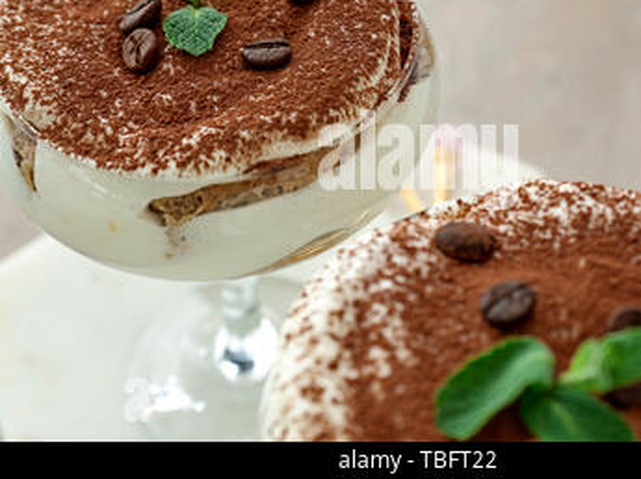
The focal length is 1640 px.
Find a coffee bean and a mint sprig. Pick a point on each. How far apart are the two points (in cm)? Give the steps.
Coffee bean: pixel (508, 303), depth ≈ 28.8 cm
Mint sprig: pixel (547, 390), depth ≈ 27.5 cm
Difference across the image ≈ 1.5 cm
Depth difference = 28.8 - 27.5 = 1.3 cm
Total distance = sqrt(difference across the image^2 + depth difference^2) = sqrt(1.5^2 + 1.3^2) = 2.0 cm
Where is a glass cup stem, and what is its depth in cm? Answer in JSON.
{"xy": [244, 335], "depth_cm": 47.3}
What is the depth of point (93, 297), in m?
0.476
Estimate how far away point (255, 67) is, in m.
0.350
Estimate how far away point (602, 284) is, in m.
0.297
